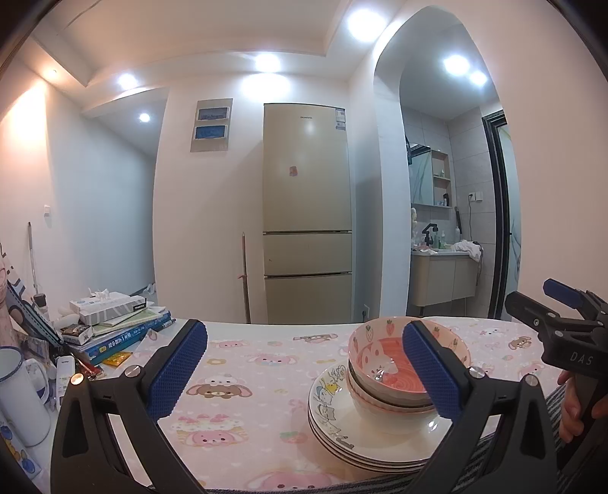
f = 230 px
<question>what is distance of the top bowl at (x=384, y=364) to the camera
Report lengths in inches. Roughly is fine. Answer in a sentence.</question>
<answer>Along the camera's viewing axis, the top bowl at (x=384, y=364) is 9 in out.</answer>
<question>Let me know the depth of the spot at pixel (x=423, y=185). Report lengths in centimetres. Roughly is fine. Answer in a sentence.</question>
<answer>In camera coordinates, the spot at pixel (x=423, y=185) has a depth of 199 cm.</answer>
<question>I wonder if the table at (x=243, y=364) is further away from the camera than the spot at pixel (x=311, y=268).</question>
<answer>No.</answer>
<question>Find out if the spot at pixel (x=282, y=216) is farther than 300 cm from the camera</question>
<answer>No.</answer>
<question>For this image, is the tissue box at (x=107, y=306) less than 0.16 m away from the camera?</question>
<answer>No.</answer>
